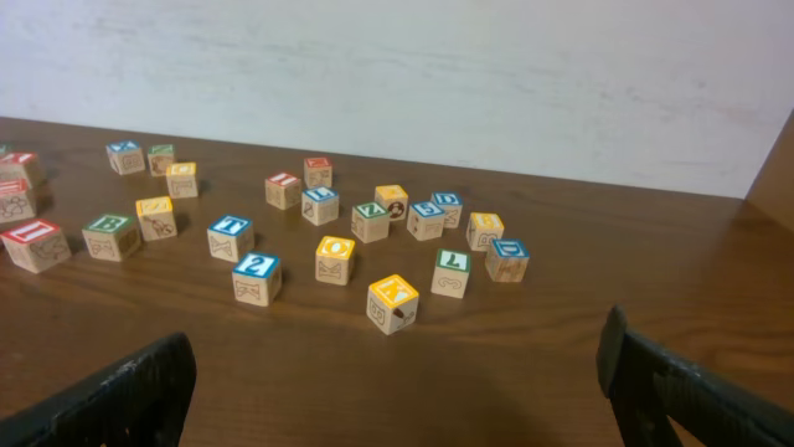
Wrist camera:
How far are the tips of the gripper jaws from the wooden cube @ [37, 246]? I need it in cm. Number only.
37.4
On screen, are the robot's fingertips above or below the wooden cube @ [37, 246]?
below
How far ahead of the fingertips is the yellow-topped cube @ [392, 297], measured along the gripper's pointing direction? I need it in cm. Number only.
18.6
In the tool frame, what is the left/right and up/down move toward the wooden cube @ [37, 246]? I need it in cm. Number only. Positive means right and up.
-29.4, -8.3
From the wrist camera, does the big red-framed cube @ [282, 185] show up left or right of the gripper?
left
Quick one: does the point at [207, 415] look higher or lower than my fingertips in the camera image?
lower
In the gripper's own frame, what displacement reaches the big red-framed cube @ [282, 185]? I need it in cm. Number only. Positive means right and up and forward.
-12.6, -7.8, 35.1
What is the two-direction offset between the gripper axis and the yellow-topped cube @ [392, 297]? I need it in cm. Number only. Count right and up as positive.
-0.2, -11.0
